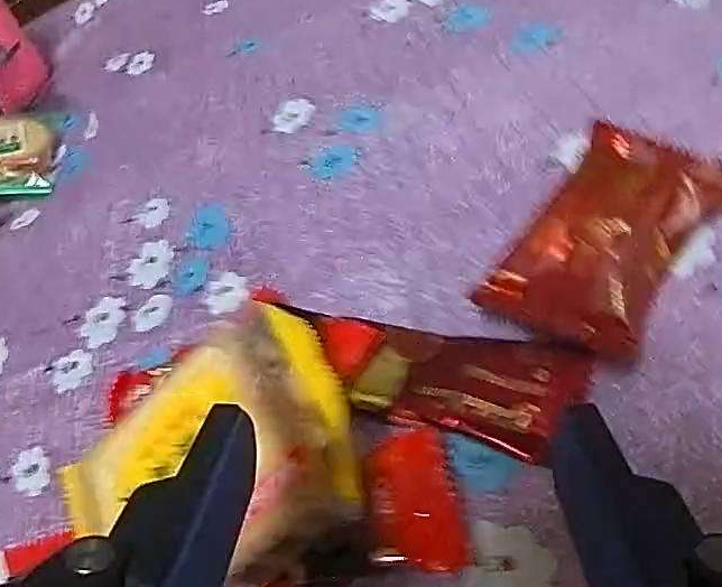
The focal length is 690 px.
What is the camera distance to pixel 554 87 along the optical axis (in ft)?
0.83

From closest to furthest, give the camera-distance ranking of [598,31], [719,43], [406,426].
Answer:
[406,426], [719,43], [598,31]

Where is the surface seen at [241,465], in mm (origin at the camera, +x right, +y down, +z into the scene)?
(-20, 29, 111)

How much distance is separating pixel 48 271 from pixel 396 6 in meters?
0.23

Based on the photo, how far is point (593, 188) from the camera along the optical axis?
0.578 feet

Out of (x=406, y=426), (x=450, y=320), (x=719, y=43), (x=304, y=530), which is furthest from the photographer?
(x=719, y=43)

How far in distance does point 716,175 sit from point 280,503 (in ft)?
0.48

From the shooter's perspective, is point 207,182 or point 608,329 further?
point 207,182

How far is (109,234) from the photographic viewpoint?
1.021 feet

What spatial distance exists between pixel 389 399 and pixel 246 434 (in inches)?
2.79

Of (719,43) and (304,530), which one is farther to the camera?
(719,43)

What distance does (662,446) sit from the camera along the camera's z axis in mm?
152

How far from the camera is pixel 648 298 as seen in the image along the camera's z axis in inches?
6.66

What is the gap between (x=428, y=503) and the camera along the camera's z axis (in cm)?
15.8

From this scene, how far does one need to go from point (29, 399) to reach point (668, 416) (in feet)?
0.76

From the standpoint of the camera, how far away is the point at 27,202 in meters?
0.37

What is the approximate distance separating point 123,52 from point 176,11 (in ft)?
0.16

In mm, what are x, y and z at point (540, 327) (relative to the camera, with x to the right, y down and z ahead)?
(46, 9, 172)

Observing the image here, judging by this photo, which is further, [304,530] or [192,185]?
[192,185]

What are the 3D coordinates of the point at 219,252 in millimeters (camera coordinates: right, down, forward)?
(-56, -16, 269)

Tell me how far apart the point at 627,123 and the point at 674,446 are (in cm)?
12.3

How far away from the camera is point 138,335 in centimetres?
25.6

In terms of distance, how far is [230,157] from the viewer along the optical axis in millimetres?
312
